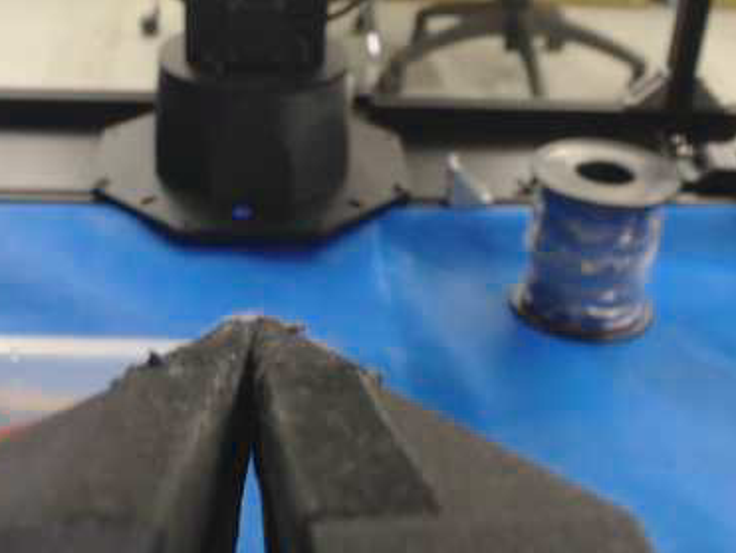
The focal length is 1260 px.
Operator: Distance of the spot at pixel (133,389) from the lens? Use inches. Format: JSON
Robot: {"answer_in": 5.0}
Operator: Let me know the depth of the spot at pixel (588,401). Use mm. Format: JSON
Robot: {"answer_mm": 590}
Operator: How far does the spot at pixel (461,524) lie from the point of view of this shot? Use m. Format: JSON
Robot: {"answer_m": 0.093}
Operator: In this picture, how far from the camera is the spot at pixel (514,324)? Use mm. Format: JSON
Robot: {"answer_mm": 647}
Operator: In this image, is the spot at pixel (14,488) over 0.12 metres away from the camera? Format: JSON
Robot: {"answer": false}
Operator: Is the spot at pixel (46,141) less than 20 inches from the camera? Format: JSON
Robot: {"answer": false}
